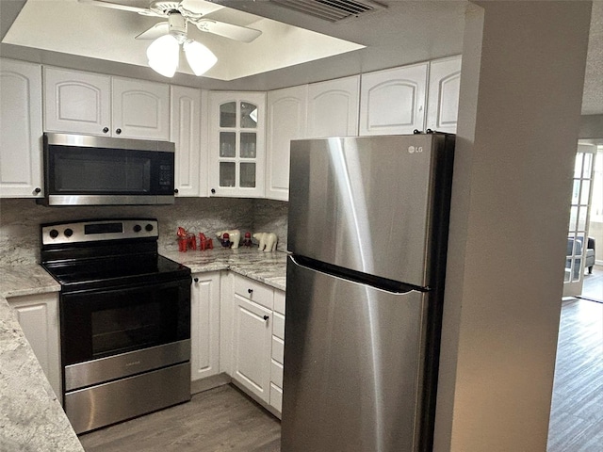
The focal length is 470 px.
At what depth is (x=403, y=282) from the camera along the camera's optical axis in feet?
5.33

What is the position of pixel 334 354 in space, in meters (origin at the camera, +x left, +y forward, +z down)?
(-0.13, 1.90, 0.53)

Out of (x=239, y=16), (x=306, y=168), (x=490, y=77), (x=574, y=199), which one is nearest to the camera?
(x=490, y=77)

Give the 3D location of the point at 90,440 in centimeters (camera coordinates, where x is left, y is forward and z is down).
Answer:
(115, 255, 117)

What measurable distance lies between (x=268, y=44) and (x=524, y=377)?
6.80 ft

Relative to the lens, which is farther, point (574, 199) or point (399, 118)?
point (574, 199)

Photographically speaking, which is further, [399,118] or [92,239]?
[92,239]

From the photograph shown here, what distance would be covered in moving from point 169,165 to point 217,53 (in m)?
0.75

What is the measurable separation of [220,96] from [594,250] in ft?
23.0

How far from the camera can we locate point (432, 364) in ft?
5.38

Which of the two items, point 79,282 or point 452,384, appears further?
point 79,282

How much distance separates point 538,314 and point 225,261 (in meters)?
1.90

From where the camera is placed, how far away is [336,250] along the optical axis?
1.86m

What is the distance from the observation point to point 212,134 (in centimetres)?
320

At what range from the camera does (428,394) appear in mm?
1644

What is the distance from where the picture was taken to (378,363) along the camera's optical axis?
5.65 ft

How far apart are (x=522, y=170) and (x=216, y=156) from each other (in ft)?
6.87

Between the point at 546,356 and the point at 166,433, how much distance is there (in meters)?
2.01

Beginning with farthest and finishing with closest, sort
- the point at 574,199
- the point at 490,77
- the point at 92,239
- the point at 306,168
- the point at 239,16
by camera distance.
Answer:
the point at 574,199 > the point at 92,239 > the point at 239,16 > the point at 306,168 > the point at 490,77

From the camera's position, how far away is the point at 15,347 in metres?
1.61

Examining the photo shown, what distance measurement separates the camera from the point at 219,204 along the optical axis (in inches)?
143

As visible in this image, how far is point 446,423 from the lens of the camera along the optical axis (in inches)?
63.9

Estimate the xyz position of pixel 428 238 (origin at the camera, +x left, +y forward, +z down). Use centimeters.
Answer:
(-42, 155, 4)
